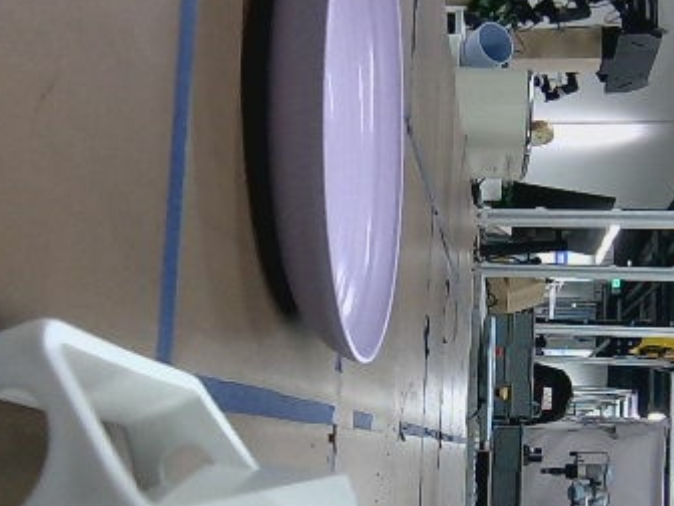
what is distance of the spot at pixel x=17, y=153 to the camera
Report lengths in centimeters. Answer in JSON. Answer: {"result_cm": 17.2}
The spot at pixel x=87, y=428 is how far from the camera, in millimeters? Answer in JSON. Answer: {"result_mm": 131}
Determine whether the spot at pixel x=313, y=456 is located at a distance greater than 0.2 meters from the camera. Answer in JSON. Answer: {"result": true}
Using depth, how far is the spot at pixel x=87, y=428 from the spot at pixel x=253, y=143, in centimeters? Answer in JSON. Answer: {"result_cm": 19.8}
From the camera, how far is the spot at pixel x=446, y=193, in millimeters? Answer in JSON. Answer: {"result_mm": 1140}
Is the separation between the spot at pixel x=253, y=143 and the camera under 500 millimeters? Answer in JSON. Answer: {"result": true}
